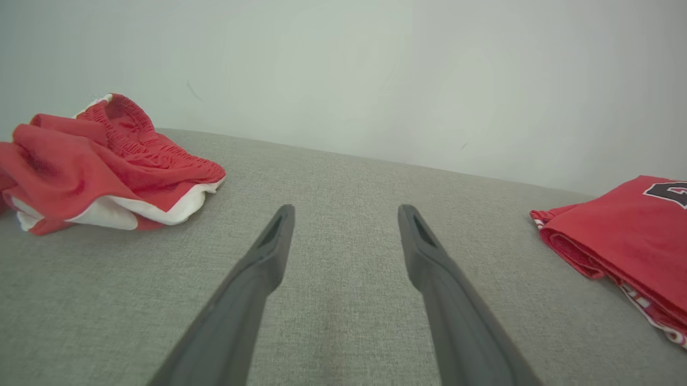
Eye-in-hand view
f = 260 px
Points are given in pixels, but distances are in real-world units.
[INFO] distance between point (469, 50) and point (558, 26): 16.4 cm
[INFO] estimated depth of point (469, 50): 46.7 cm
[INFO] camera depth of point (341, 104): 50.6 cm
